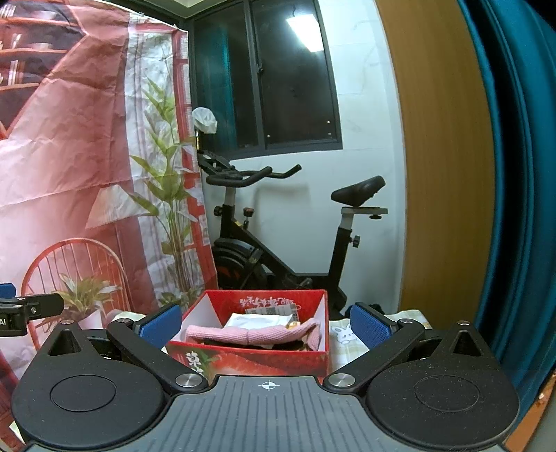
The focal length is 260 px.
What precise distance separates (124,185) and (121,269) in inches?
11.62

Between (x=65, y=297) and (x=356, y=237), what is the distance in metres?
1.14

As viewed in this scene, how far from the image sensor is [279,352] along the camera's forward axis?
0.40 meters

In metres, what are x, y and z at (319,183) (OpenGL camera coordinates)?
(0.288, 0.329, -1.372)

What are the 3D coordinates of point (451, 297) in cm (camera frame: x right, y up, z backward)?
(60.0, -17.5, -67.0)

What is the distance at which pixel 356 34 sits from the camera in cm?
101.8

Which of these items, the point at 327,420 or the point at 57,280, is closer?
the point at 327,420

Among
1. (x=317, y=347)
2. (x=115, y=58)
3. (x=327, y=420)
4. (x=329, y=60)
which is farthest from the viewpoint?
(x=329, y=60)

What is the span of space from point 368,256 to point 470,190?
2.704 feet

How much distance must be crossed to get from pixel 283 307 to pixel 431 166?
57.2cm

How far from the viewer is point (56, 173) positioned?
554 millimetres

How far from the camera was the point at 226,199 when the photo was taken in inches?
51.01

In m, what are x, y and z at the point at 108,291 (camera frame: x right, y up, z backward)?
(-0.538, -0.165, -0.756)

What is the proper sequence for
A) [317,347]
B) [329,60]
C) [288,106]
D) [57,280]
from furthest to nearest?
1. [288,106]
2. [329,60]
3. [57,280]
4. [317,347]

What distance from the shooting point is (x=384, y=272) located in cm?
134.5

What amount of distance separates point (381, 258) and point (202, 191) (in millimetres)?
1004

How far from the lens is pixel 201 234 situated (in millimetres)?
1214

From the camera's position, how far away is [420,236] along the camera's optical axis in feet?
2.23

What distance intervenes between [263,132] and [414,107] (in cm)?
110.2

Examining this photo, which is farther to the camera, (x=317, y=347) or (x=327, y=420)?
(x=317, y=347)

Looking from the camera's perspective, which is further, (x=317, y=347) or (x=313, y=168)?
(x=313, y=168)

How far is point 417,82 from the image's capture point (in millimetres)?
549

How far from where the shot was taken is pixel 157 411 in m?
0.04
